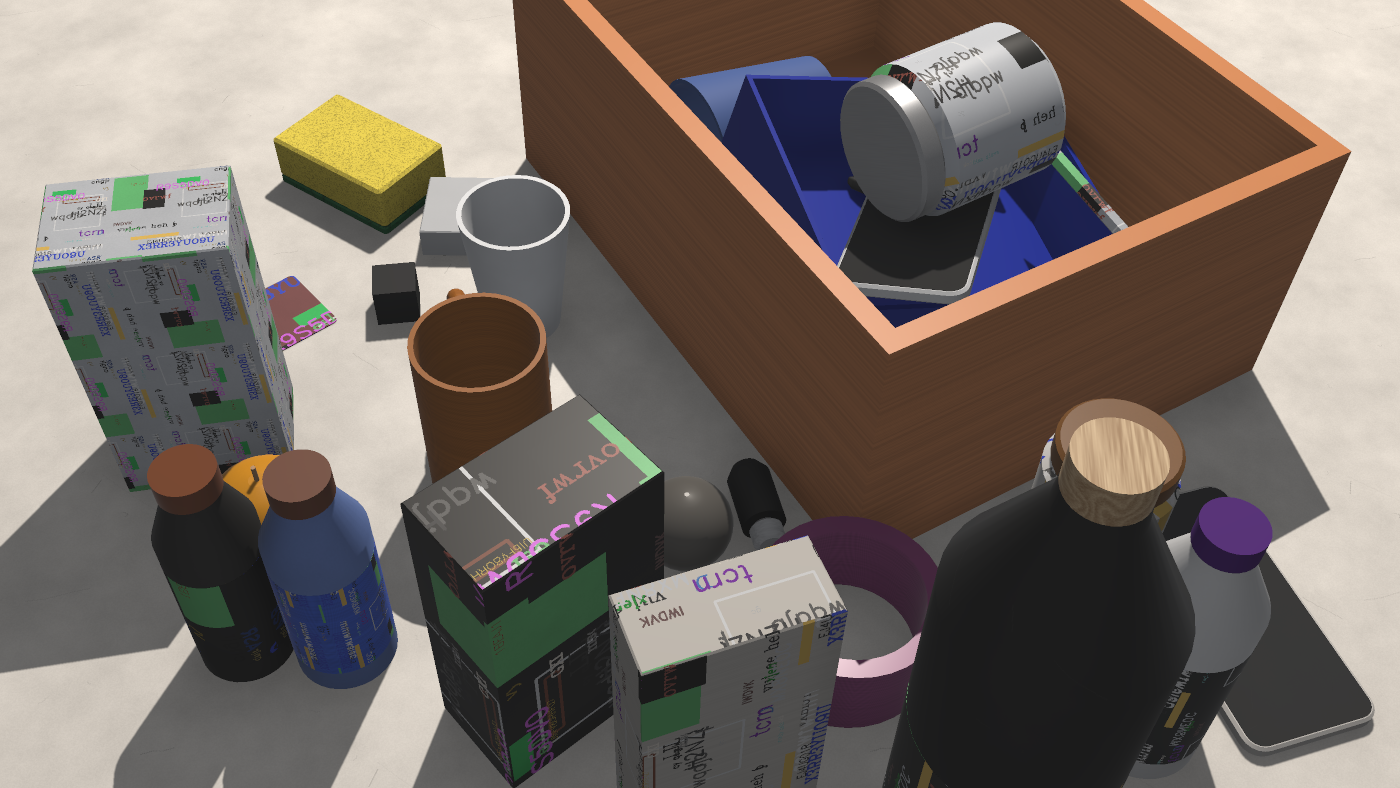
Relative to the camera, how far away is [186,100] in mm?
1042

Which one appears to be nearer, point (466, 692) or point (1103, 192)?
point (466, 692)

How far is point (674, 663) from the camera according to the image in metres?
0.532

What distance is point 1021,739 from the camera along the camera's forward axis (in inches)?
18.99

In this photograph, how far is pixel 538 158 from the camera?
0.984 meters

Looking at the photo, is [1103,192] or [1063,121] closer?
[1063,121]

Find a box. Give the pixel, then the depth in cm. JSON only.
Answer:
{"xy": [165, 316], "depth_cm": 71.5}

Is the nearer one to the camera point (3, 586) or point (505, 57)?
point (3, 586)

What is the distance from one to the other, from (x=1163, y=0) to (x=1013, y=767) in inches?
33.01

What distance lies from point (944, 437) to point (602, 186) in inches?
11.33

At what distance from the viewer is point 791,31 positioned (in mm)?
1042

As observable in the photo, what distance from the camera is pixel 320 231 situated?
0.952 m

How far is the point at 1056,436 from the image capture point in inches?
26.22

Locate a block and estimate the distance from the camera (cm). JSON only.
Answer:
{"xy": [396, 293], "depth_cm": 87.9}

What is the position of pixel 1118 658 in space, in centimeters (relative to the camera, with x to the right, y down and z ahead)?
(13.3, 8.4, 45.7)

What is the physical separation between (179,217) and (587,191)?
0.288 metres

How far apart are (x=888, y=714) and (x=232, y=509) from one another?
0.330 meters

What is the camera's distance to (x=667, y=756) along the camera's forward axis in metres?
0.582

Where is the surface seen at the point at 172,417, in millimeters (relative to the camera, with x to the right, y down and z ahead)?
(-281, 13, 767)
